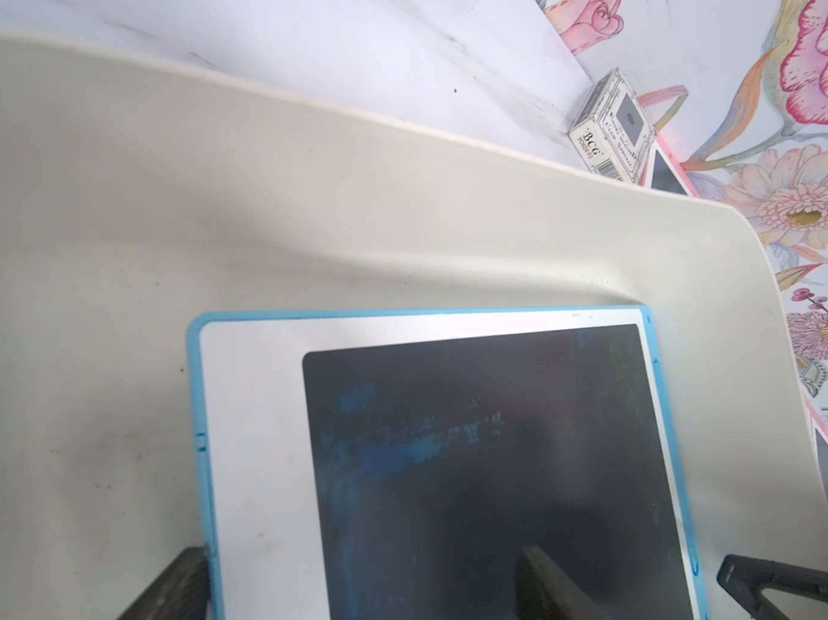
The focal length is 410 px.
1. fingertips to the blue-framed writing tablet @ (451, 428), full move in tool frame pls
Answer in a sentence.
The fingertips need to go 2.9 cm right, 0.1 cm up and 4.9 cm forward.
